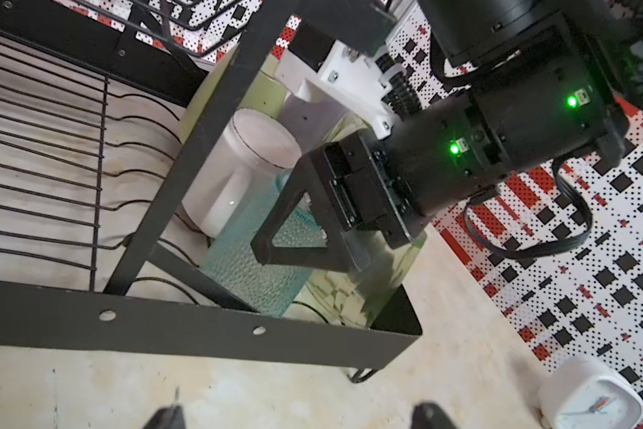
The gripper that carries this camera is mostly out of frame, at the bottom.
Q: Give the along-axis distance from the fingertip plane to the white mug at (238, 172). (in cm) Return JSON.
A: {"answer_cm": 24.3}
